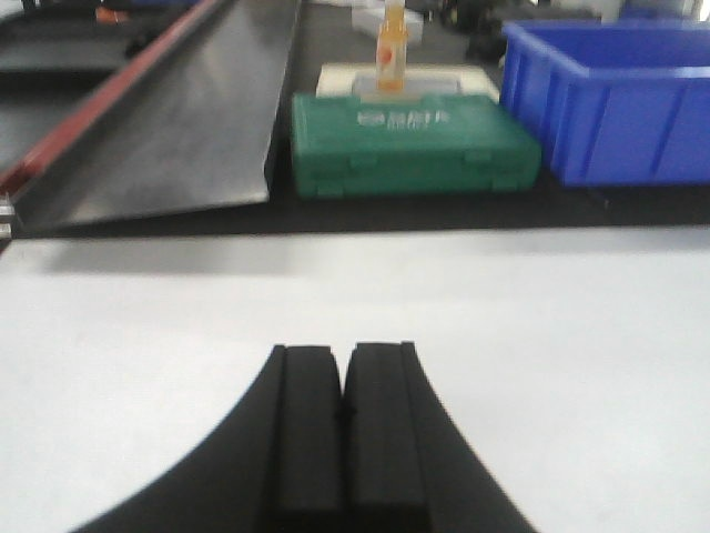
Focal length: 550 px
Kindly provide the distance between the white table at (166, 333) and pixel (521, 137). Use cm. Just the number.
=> 53
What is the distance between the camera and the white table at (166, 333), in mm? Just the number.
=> 573
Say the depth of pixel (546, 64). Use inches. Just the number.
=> 32
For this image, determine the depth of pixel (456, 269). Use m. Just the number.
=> 0.67
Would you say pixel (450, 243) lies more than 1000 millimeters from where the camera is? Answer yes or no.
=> No.
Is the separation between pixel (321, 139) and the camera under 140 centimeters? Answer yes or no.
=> Yes.
